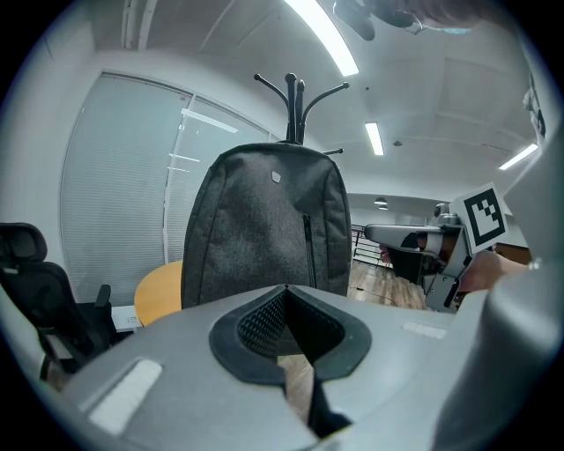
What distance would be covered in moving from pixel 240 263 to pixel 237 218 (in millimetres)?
75

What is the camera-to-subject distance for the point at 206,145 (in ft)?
3.696

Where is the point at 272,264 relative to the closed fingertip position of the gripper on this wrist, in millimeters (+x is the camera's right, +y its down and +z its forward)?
(-24, 12, 94)

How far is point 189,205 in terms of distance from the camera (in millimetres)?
1117

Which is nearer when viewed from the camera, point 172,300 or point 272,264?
point 272,264

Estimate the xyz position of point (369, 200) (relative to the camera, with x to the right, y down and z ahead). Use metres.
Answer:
(3.014, -0.794, 4.112)

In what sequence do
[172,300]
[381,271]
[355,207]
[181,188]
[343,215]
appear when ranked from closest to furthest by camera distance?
[343,215], [172,300], [181,188], [381,271], [355,207]

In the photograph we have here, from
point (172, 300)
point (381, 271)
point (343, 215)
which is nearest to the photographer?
point (343, 215)

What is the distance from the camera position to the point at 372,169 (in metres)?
3.168

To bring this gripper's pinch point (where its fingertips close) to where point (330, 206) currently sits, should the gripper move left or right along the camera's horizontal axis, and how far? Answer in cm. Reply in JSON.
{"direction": "right", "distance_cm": 8.0}

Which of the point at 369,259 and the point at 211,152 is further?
the point at 369,259

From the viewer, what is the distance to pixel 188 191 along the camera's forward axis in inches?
42.92

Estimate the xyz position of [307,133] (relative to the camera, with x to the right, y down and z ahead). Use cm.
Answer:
(48.9, -175.4, 228.2)

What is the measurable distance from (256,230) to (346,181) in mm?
4234

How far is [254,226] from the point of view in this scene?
0.703 feet

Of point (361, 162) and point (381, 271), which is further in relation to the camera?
point (361, 162)

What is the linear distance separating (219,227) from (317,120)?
9.646ft

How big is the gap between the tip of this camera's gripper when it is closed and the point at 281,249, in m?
0.103

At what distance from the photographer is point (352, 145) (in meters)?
2.645

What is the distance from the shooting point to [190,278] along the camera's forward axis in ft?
0.618

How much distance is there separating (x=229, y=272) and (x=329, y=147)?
11.404 feet

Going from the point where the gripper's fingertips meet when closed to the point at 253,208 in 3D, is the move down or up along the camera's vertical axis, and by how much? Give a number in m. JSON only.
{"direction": "up", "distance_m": 0.079}

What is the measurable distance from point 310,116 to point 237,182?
110.56 inches

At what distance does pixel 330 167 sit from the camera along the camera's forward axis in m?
0.252

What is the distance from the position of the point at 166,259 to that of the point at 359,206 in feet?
18.381

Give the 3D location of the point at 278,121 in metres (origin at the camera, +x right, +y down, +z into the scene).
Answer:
(-0.061, -1.571, 1.747)

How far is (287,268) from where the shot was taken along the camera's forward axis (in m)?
0.205
